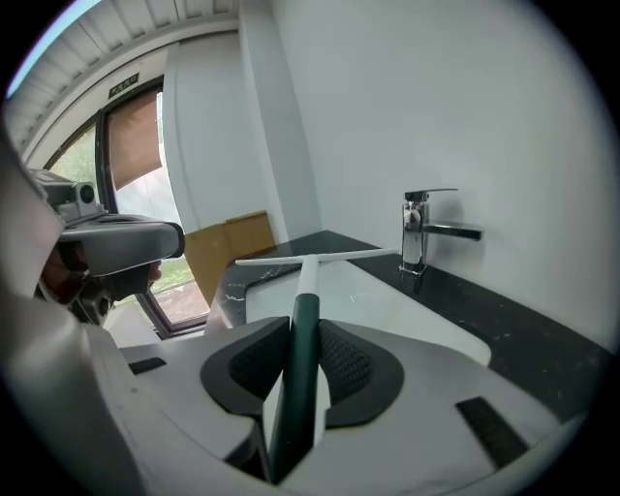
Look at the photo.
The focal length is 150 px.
> point 357,139 or point 208,300 nearer to camera
Format: JSON
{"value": "point 357,139"}
> Distance from point 222,250 to the handle at 304,339? Give it in inches. Format: JSON
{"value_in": 41.6}
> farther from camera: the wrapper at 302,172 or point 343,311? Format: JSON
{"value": null}
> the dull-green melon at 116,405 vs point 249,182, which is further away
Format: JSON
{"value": null}
